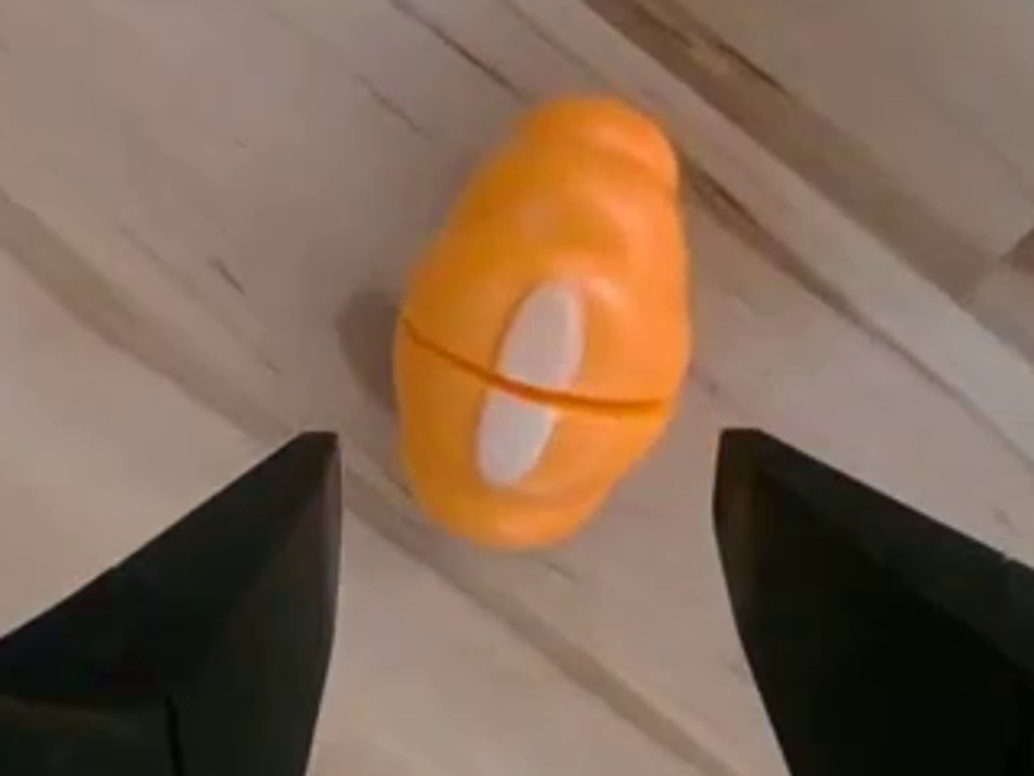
The object referred to as the orange toy fruit located at (545, 336) is roughly 7 cm long.
The breadth of the orange toy fruit located at (545, 336) is about 4 cm.
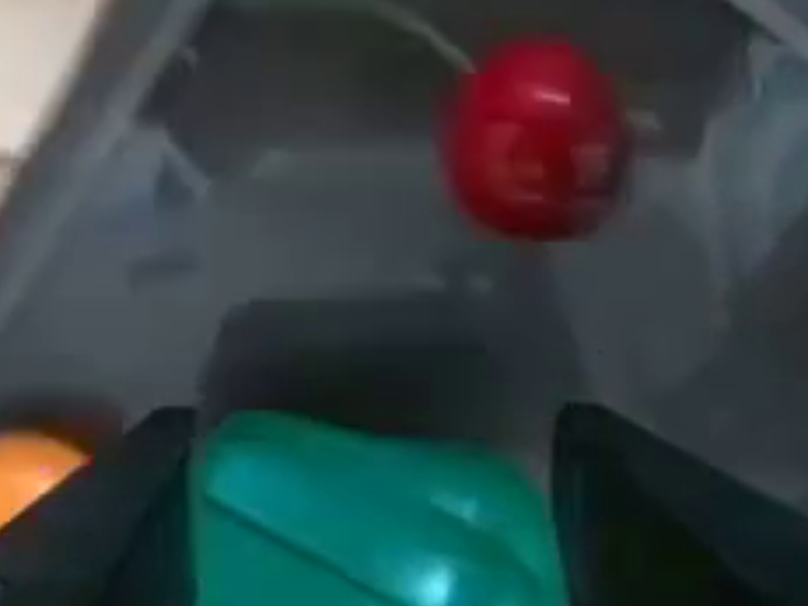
The breadth of the dark red round fruit located at (536, 127) is about 2 cm.
